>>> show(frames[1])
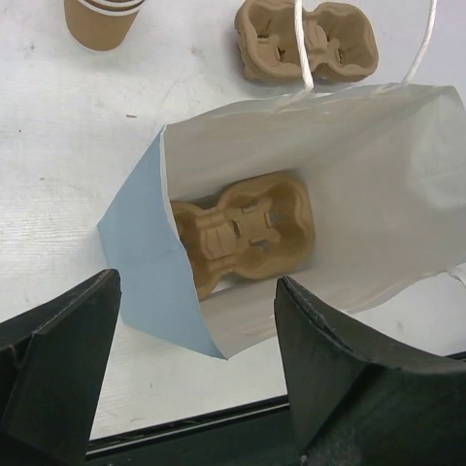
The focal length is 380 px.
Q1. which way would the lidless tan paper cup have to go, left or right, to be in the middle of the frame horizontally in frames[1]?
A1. right

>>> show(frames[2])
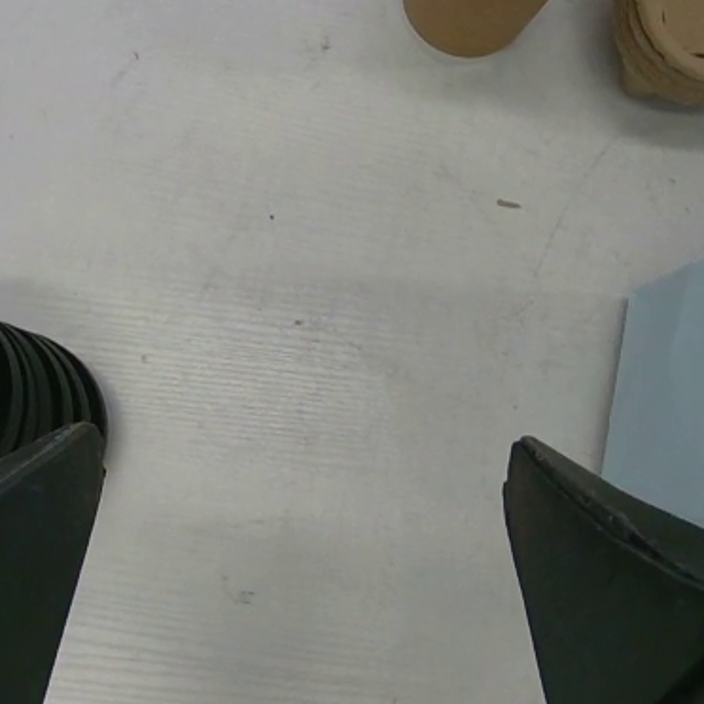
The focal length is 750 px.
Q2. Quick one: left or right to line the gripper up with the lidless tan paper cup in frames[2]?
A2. right

